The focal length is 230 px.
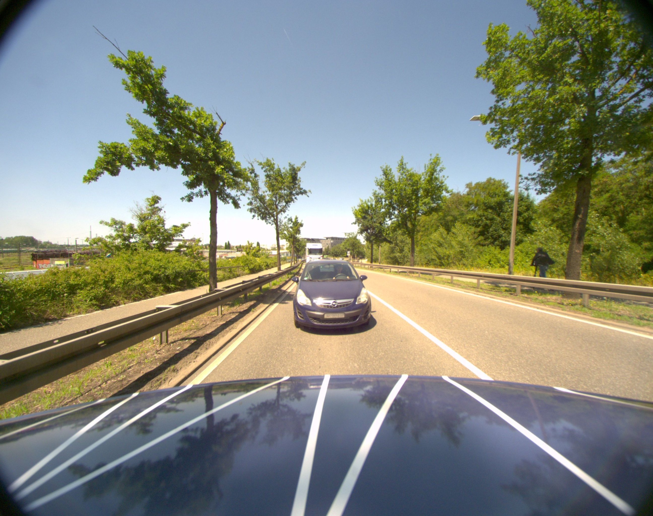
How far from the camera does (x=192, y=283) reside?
438 inches

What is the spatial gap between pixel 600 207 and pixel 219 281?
24.8 m

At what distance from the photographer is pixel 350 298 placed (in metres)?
4.82

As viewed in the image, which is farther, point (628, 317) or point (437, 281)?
point (437, 281)

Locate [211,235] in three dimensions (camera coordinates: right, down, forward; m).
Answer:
(-3.37, -0.73, 6.66)

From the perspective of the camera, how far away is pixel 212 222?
6684mm

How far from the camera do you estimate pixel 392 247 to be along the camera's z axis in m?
36.6

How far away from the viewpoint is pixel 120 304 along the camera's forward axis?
275 inches

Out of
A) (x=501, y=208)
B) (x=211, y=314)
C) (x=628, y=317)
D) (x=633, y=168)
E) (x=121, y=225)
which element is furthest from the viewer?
(x=501, y=208)

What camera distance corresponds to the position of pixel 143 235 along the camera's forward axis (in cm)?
1277

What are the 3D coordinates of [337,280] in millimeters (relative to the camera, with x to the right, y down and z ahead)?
(253, 529, 6078)

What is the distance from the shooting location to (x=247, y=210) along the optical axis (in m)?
17.5

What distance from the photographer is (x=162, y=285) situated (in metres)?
9.08

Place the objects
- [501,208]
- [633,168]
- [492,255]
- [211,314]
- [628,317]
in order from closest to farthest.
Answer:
[211,314]
[628,317]
[633,168]
[492,255]
[501,208]

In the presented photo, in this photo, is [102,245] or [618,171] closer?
[102,245]

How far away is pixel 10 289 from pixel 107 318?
1.81 metres

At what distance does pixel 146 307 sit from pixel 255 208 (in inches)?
453

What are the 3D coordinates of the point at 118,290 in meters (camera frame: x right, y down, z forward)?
(-6.52, 0.95, 7.14)

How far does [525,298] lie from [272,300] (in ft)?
29.5

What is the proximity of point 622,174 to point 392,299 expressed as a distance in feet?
77.9

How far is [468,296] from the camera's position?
901 centimetres

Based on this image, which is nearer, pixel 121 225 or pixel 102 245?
pixel 102 245

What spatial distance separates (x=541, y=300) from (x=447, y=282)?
5.99 meters
